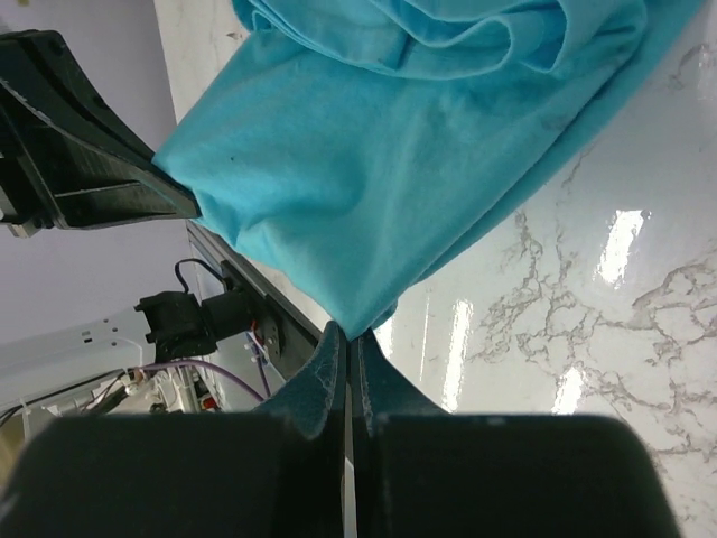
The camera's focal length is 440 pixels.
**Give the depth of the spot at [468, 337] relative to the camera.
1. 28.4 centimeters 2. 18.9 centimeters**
1

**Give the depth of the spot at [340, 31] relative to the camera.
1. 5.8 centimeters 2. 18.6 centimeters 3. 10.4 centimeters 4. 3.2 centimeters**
2

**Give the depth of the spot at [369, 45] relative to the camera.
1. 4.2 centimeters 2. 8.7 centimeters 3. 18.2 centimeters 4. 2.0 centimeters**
3

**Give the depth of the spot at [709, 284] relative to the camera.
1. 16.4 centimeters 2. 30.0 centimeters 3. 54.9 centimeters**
1

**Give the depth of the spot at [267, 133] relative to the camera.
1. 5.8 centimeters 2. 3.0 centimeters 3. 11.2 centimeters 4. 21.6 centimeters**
4

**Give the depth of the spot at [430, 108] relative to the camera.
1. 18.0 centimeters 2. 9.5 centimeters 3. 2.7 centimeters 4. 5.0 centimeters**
1

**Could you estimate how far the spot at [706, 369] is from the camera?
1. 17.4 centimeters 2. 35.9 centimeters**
1

